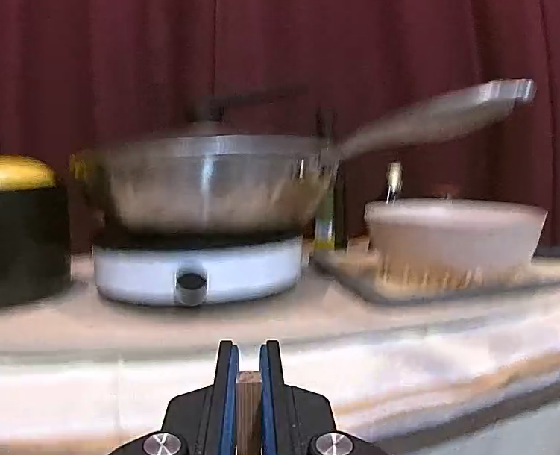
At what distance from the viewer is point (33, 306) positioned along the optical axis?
1.575ft

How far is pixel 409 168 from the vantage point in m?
0.926

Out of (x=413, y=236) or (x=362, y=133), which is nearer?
(x=362, y=133)

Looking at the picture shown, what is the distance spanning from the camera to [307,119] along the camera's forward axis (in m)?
0.862

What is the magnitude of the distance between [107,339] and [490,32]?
944 mm

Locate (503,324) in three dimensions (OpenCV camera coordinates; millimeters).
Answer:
(239, 101, 440)

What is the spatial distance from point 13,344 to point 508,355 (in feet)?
1.588

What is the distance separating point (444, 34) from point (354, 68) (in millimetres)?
233

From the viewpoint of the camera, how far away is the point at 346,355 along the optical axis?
1.341 feet

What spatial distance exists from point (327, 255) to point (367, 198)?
0.667 feet

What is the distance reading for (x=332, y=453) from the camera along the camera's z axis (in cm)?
7.7

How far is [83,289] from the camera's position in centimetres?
54.5

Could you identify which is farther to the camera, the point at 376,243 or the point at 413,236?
the point at 376,243

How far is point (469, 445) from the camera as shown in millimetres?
371

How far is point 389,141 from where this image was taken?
1.333ft

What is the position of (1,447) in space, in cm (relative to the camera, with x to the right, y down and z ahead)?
(-22.5, 17.9, 29.2)

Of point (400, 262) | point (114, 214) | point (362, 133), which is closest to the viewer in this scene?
point (362, 133)
